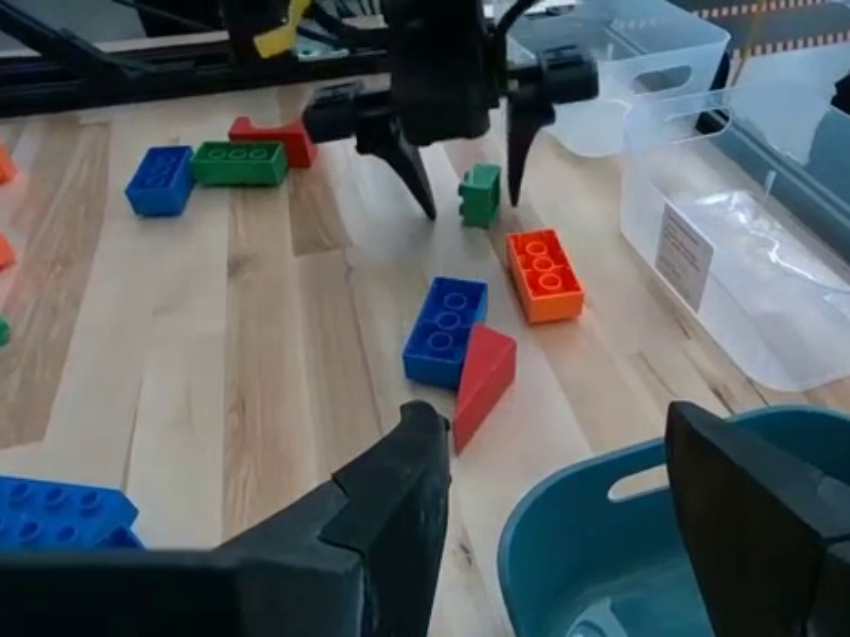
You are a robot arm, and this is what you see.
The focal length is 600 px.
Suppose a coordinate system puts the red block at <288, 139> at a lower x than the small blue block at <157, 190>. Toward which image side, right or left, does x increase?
Left.
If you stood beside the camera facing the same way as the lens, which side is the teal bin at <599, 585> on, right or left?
Right.
